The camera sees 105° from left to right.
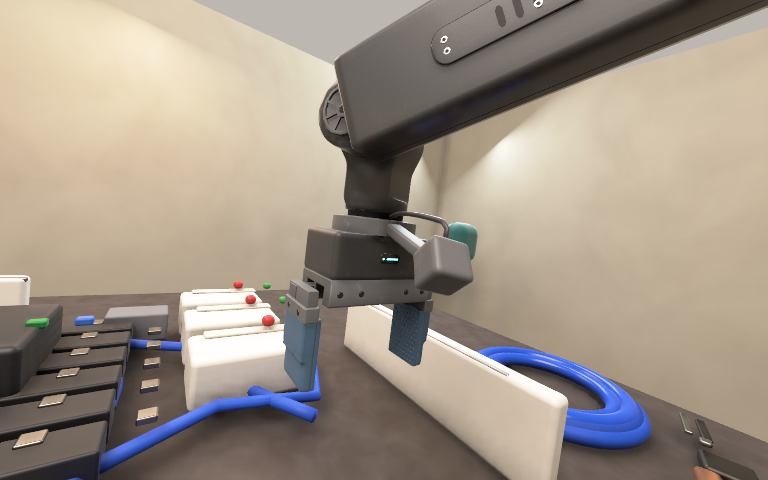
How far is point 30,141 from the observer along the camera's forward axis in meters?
1.11

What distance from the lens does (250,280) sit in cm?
162.0

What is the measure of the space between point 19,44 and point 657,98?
2.55 metres

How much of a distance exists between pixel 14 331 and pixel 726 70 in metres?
2.11

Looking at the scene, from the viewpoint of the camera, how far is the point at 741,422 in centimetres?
109.2

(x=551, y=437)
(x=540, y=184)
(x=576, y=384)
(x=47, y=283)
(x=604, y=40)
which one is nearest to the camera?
(x=604, y=40)

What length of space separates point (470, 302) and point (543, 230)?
683 millimetres

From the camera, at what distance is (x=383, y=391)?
0.51 m

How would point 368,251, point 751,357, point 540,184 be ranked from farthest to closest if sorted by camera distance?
point 540,184, point 751,357, point 368,251

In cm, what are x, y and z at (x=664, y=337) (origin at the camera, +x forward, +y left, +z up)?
(127.2, -119.1, -41.4)

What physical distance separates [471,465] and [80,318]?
1.738 feet

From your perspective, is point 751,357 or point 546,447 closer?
point 546,447

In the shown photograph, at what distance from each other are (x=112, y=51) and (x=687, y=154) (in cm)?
240.5

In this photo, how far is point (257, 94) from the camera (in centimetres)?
154.0

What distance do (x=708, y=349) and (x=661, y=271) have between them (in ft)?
1.06

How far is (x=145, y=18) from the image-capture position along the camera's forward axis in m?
1.26

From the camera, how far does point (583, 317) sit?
59.79 inches

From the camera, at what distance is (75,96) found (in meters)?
1.17

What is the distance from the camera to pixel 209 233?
148.3 cm

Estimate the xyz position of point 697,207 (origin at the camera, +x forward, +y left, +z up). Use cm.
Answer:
(122.1, -127.7, 13.2)

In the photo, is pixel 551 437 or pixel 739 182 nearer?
pixel 551 437

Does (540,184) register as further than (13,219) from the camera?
Yes

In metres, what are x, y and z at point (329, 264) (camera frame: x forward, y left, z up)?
(0.208, 0.038, -0.017)
